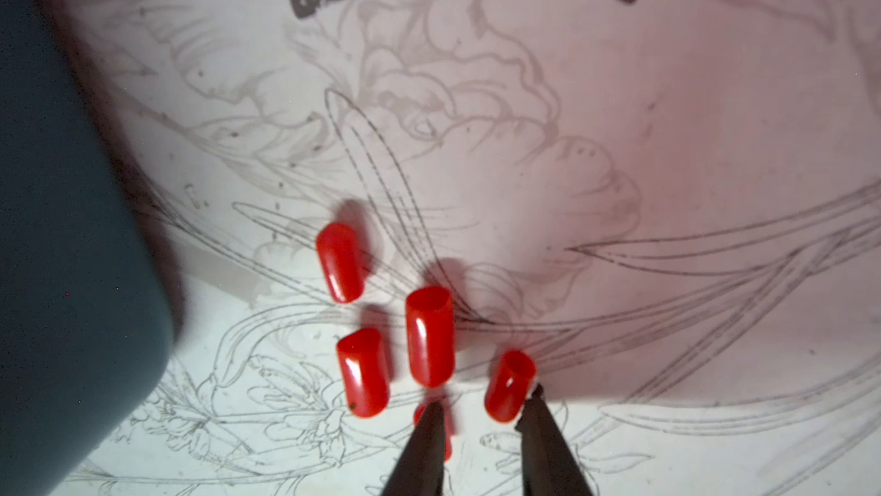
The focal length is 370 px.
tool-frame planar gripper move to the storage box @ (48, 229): 9.4 cm left, 4.9 cm up.
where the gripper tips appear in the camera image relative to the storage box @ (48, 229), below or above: Below.
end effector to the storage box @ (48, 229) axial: 0.6 cm.
